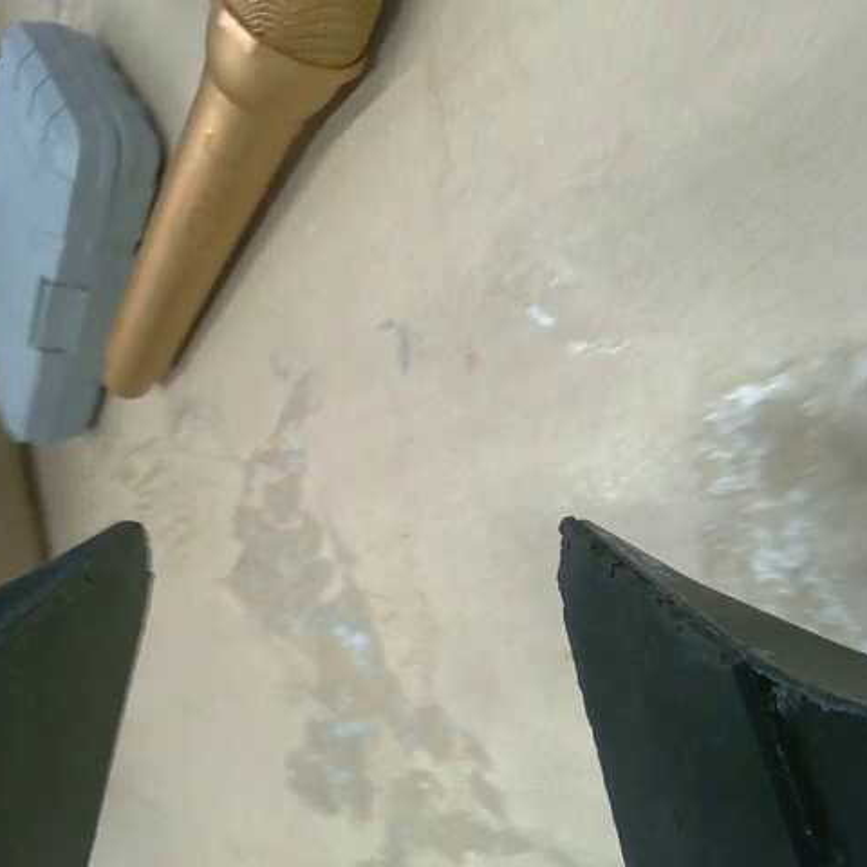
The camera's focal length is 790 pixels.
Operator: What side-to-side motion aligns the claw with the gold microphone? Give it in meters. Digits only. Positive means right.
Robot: -0.018
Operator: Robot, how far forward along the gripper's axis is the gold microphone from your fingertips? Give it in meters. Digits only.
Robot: 0.154
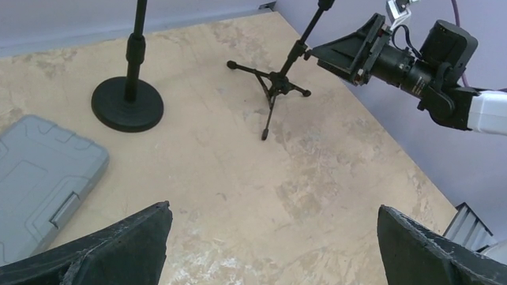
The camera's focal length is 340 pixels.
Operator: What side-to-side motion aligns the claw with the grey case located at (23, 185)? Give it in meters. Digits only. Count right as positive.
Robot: -0.308
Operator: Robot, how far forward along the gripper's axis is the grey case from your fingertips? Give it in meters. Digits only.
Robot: 0.157
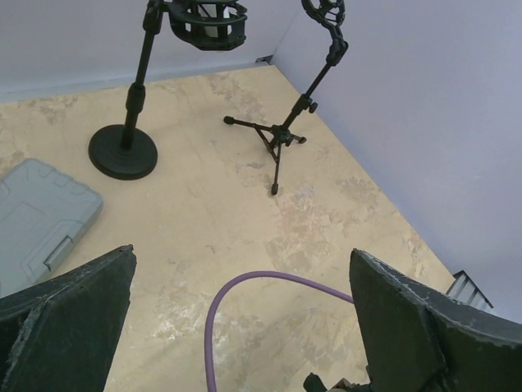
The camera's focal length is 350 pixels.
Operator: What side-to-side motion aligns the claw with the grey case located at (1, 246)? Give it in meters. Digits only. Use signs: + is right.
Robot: -0.289
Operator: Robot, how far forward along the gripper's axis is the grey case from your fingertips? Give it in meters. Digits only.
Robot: 0.144
